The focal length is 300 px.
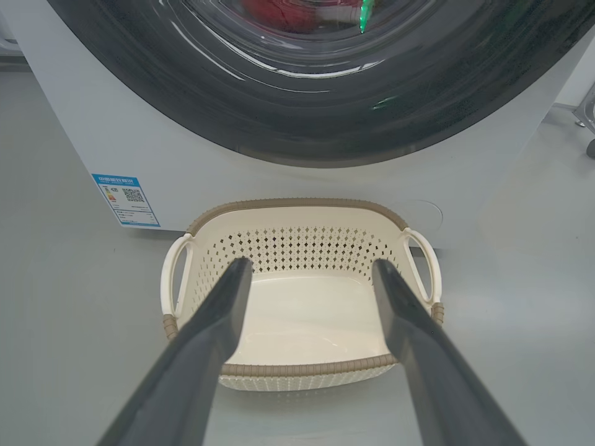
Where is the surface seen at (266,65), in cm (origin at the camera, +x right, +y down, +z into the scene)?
(-3.1, -16.3, 32.0)

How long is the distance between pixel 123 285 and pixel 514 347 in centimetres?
61.2

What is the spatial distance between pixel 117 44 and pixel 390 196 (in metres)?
0.356

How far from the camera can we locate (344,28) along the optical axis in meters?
0.330

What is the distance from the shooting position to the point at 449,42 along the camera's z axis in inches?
10.74

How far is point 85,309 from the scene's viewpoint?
450 mm

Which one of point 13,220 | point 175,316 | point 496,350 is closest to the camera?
point 175,316

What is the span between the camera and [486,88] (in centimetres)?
28.3

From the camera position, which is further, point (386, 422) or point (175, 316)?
point (386, 422)

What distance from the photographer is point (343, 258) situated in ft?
1.578

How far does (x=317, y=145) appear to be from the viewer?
337 millimetres

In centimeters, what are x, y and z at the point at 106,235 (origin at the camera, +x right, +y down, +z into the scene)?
(-33.4, 2.3, 54.8)

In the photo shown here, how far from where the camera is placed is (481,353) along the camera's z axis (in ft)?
1.374

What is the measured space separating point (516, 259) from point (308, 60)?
523 mm

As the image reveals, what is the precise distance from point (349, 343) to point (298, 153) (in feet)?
0.892

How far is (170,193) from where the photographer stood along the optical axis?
0.459 metres

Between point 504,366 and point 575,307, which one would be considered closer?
point 504,366

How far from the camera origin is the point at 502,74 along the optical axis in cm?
27.2

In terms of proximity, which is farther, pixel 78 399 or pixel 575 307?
pixel 575 307

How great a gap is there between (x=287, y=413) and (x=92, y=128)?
42.9 cm

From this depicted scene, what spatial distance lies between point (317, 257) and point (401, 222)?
0.147 m

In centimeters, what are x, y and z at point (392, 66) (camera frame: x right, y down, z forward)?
(9.4, -15.5, 29.8)

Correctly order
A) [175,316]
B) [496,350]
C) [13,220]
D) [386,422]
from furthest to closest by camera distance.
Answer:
[13,220]
[496,350]
[386,422]
[175,316]
